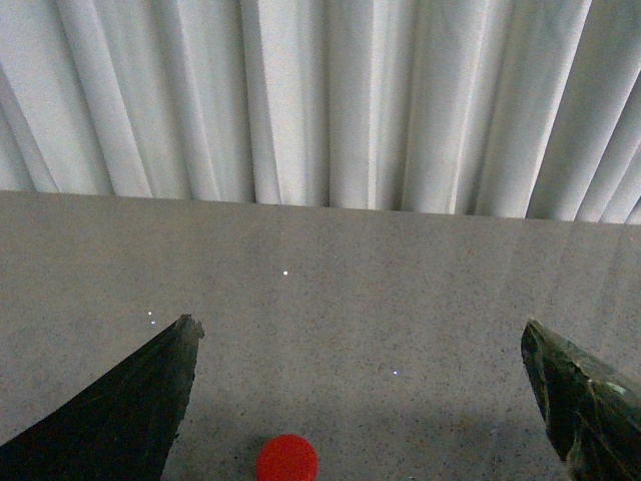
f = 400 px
**Question:** Depth to the grey speckled table @ (401, 270), please. [centimetres] Roughly is fine. Digits only.
**Answer:** 55

**Question:** In this photo, does the spot at (444, 450) lie less than 16 centimetres from the point the shot was taken from? (Y/N)
**Answer:** N

**Question:** Any idea how far the spot at (80, 415) is from the grey speckled table @ (401, 270), in centimetres? Roughly is fine. Digits only.
**Answer:** 51

**Question:** Estimate the real-world distance between the spot at (621, 95) and the spot at (336, 152). [centimetres] Roughly is fine. Digits only.
**Answer:** 40

**Question:** From the camera, how far is the spot at (336, 152), in centimetres? Roughly is fine. Digits only.
**Answer:** 65

**Question:** Estimate how far from the lens the spot at (60, 24) is. [centimetres] Roughly is fine. Digits only.
**Answer:** 58

